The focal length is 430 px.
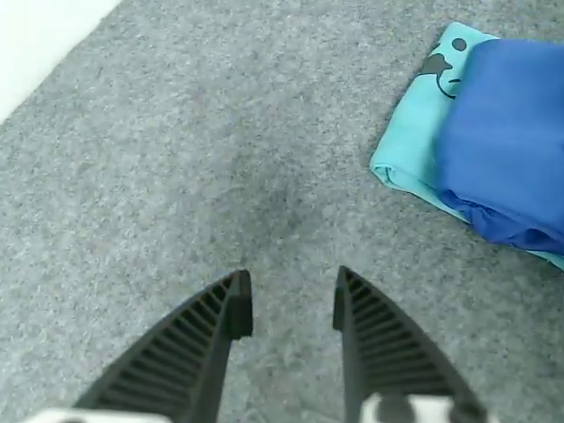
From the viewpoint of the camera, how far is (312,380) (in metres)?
0.268

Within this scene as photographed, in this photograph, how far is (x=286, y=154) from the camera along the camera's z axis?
326mm

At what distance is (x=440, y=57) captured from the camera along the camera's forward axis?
0.320 metres

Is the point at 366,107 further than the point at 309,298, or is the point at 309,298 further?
the point at 366,107

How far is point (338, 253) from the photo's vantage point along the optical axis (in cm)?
29.5

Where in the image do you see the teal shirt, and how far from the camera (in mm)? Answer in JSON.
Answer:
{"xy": [408, 144], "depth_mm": 279}

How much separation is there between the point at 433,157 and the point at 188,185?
6.91 inches

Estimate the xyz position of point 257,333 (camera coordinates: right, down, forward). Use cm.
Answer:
(-1.6, 8.0, 28.1)

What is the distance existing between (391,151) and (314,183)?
62 millimetres

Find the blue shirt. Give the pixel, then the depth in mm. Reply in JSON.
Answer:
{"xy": [517, 144], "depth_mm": 248}

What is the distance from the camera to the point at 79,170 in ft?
1.114

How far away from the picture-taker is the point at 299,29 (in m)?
0.367

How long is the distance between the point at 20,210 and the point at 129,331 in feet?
0.444

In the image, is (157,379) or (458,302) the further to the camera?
(458,302)

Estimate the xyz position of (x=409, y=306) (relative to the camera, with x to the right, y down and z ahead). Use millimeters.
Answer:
(82, 61, 277)

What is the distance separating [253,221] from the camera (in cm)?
31.0

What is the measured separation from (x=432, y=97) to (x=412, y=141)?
4.9 cm

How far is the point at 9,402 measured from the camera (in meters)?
0.282

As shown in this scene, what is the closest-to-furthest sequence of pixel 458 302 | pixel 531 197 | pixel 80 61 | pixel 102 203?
pixel 531 197
pixel 458 302
pixel 102 203
pixel 80 61
